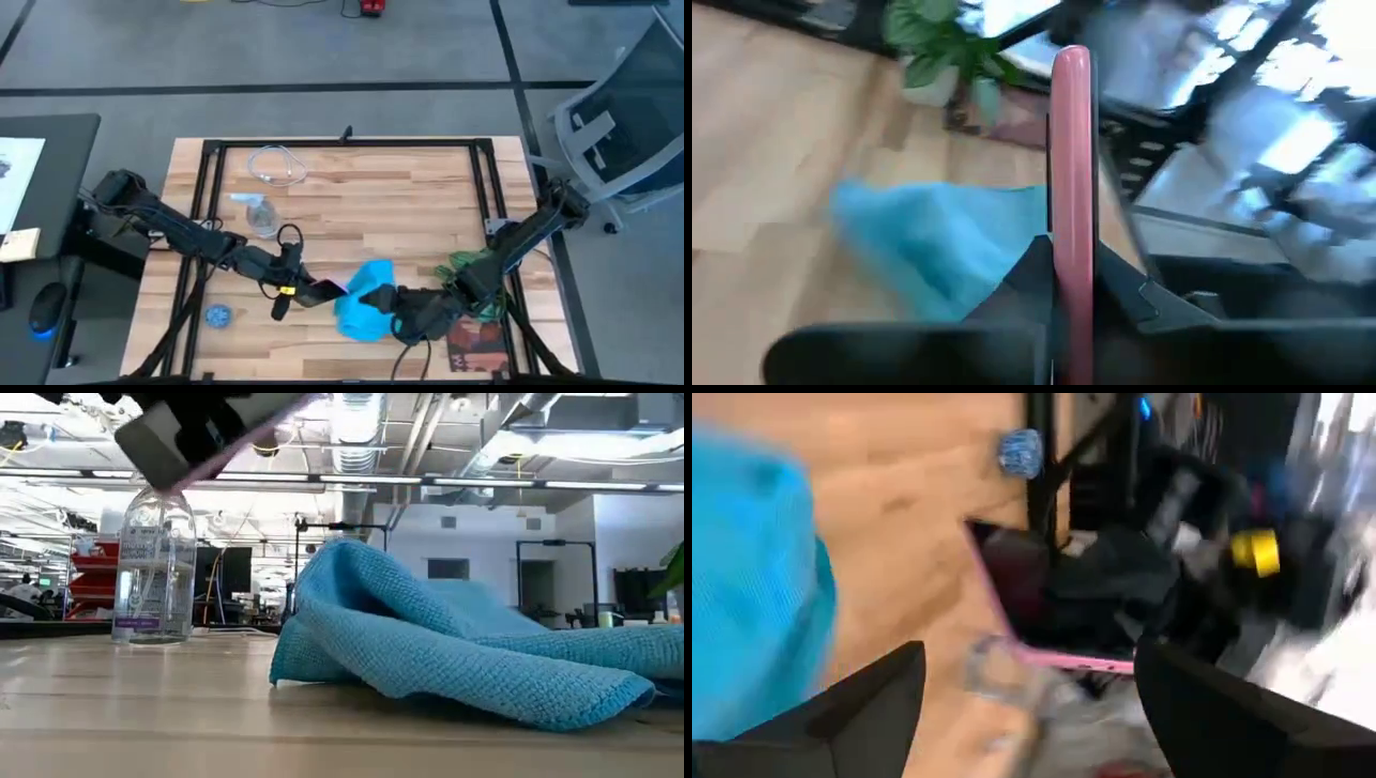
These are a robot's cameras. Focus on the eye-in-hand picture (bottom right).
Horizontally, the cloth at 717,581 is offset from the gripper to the left.
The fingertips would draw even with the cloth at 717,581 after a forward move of 8.6 cm.
